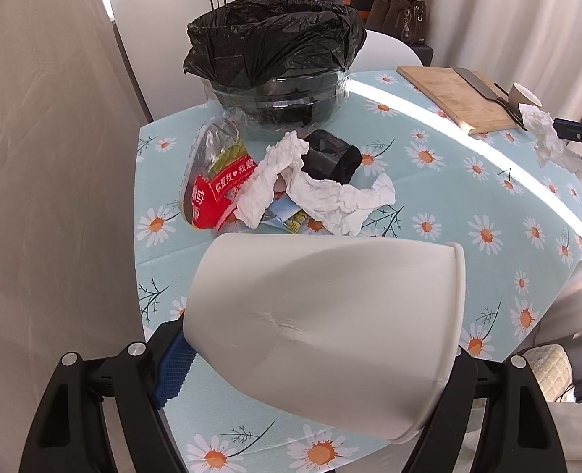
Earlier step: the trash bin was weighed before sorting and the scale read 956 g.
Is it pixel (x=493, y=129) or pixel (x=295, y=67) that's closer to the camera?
pixel (x=295, y=67)

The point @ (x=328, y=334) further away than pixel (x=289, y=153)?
nope

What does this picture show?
A gripper holds a large white object above a light blue flowered tablecloth with crumpled tissues, wrappers, a bin lined with a black bag and a wooden board on it.

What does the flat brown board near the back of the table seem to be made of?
It looks like wood.

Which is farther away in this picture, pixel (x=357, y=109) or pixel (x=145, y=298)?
pixel (x=357, y=109)

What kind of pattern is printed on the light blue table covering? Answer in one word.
Floral

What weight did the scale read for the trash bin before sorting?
The scale read 956 g.

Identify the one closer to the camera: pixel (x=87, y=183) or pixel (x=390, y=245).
pixel (x=390, y=245)

